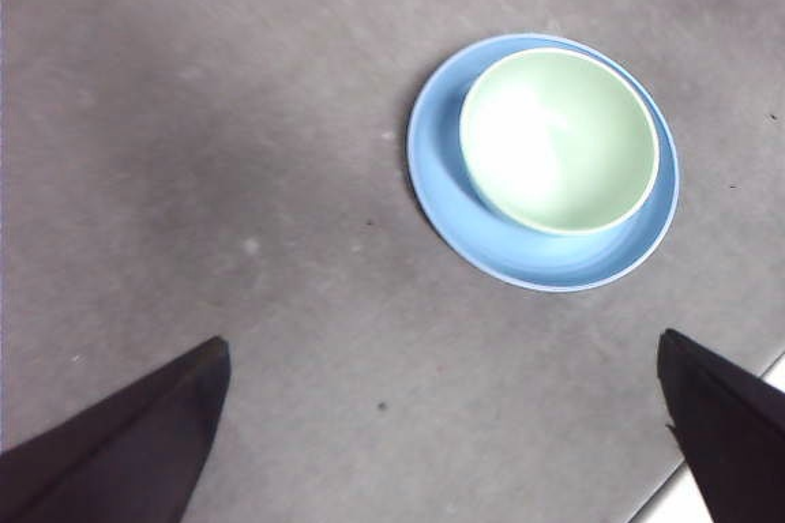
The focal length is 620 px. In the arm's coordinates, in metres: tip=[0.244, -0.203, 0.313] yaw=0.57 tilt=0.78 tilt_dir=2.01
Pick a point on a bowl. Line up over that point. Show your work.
Bowl: pixel (559, 140)
Going straight down, the gripper lands at: (392, 434)
Gap right in the picture ~ 0.121 m
Gap up in the picture ~ 0.210 m
Picture right, in the arm's axes = (cos(yaw), sin(yaw)) = (cos(0.57), sin(0.57)) = (0.842, 0.540)
Picture up, in the arm's axes = (-sin(yaw), cos(yaw)) = (-0.540, 0.842)
Move = gap right * picture right + gap up * picture up = 0.121 * (0.842, 0.540) + 0.210 * (-0.540, 0.842) = (-0.012, 0.242) m
New position = tip + move = (0.244, -0.203) + (-0.012, 0.242) = (0.232, 0.039) m
Distance to move = sqrt((-0.012)**2 + 0.242**2) = 0.242 m
Lined up before moving (within 0.02 m)? 0.242 >= 0.02, so no
